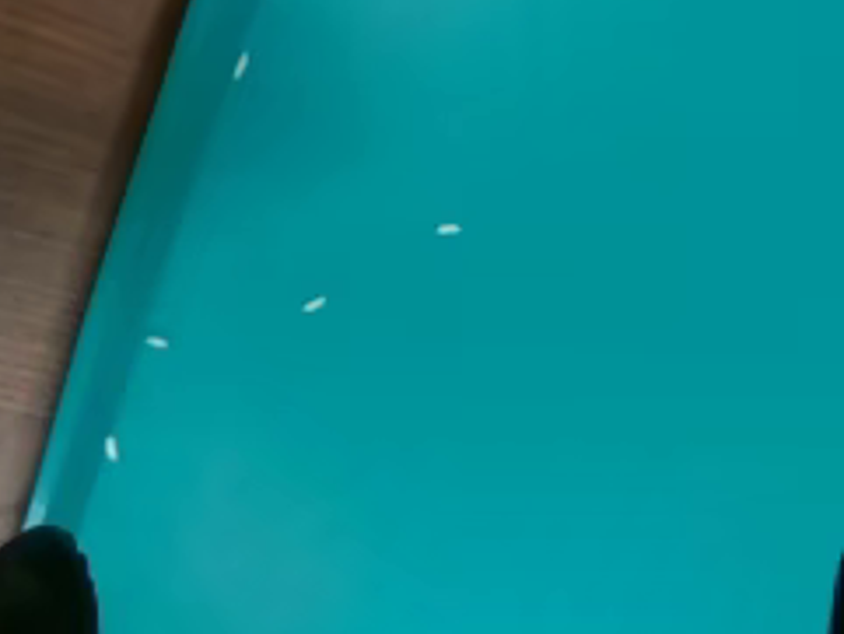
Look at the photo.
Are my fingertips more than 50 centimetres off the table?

No

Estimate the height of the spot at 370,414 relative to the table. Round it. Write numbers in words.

Zero centimetres

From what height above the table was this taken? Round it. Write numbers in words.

Twenty-eight centimetres

